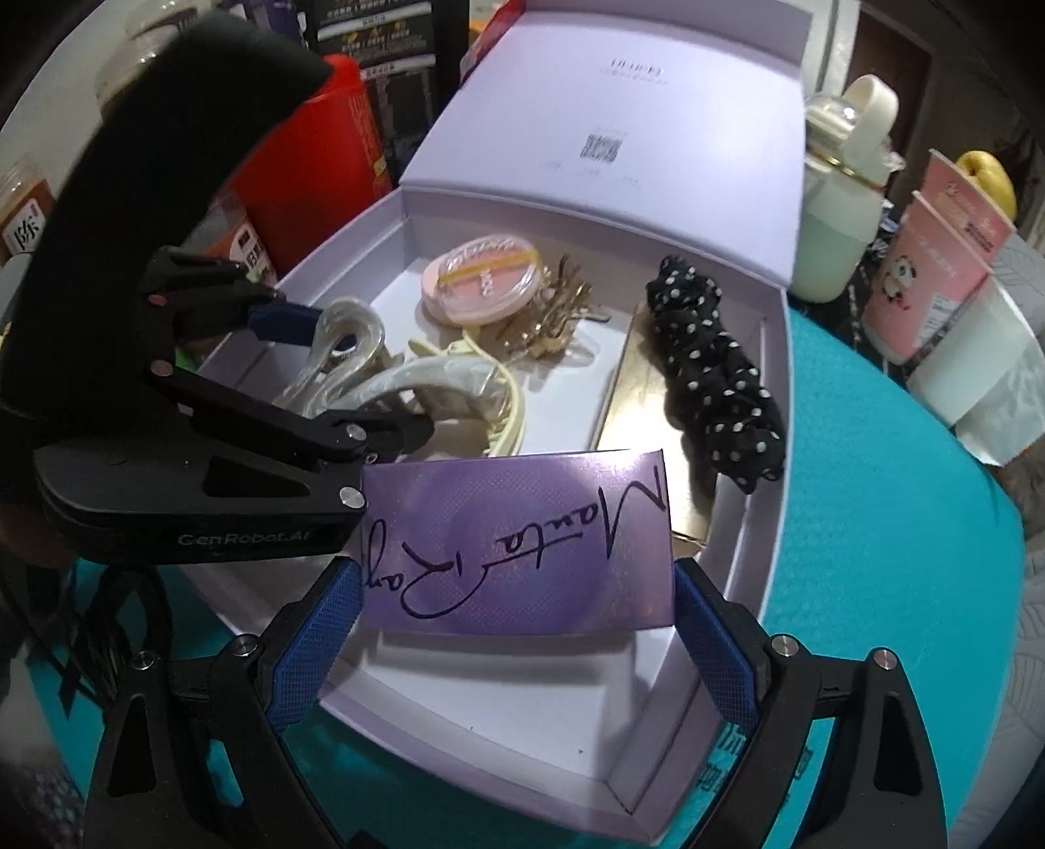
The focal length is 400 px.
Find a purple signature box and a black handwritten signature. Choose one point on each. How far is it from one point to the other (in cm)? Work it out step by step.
Purple signature box: at (539, 543), depth ≈ 10.3 cm
Black handwritten signature: at (578, 517), depth ≈ 10.5 cm
Gap across the image ≈ 1.3 cm
Depth gap = 10.5 - 10.3 = 0.2 cm
Total distance = sqrt(gap across the image^2 + depth gap^2) = sqrt(1.3^2 + 0.2^2) = 1.3 cm
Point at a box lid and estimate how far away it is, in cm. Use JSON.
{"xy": [669, 128], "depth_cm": 15.6}
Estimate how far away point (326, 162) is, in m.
0.170
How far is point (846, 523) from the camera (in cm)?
14.8
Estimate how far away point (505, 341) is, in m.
0.180
